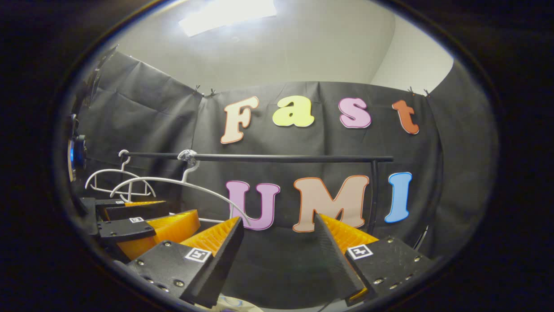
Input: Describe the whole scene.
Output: A fisheye view shows colorful letters spelling "Fast UMI" on a black fabric backdrop, with a dark horizontal rail running in front of it. Pale clothes hangers are on the left, and black and orange gripper fingers with small square markers reach in from the bottom. A bright light shines on the ceiling above.
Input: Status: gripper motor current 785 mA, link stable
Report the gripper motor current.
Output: The gripper motor current is 785 mA.
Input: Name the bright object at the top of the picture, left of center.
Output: A ceiling light
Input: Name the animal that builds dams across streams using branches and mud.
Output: The beaver
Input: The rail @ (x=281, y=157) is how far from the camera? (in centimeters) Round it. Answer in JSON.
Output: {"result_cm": 30}
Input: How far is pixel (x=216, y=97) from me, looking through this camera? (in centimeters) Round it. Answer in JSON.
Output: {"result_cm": 116}
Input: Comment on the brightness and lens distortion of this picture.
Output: The scene is fairly dim with one bright ceiling light, and a fisheye lens bends the view inside a dark border.
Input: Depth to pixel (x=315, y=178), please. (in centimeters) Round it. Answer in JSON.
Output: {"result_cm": 60}
